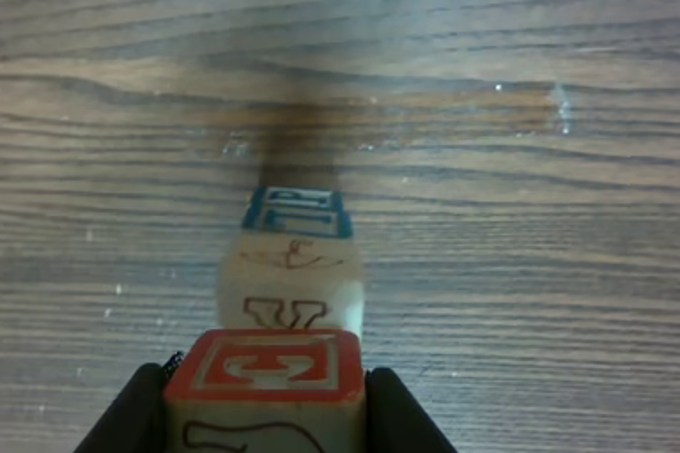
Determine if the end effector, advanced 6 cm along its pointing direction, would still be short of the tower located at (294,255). No.
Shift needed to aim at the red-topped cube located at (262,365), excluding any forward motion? The planar move that aligns the end effector with the red-topped cube located at (262,365) is 0.3 cm to the left and 0.9 cm up.
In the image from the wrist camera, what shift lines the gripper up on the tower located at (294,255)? In the plane perpendicular to the gripper's axis, the tool must move to align with the tower located at (294,255) by 0.2 cm to the right and 0.3 cm up.
